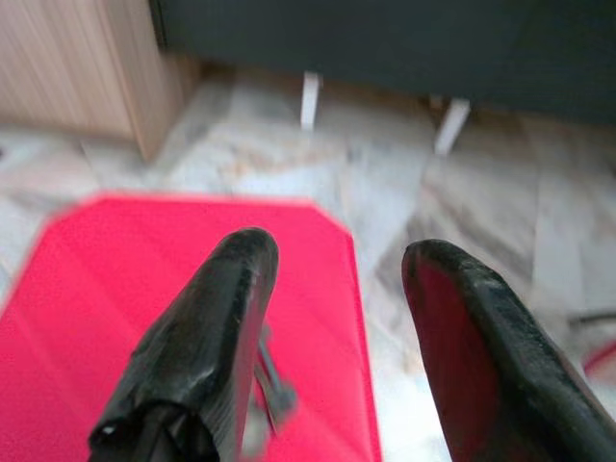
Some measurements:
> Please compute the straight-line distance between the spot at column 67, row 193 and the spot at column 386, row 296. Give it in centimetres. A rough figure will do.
~76 centimetres
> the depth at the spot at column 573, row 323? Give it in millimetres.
It's roughly 835 millimetres from the lens.
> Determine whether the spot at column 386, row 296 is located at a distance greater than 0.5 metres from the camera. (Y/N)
Y
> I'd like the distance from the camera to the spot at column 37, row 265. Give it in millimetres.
The depth is 307 millimetres.
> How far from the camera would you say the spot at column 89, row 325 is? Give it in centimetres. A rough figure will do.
It's 28 centimetres away.
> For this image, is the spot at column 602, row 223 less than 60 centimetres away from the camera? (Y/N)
N
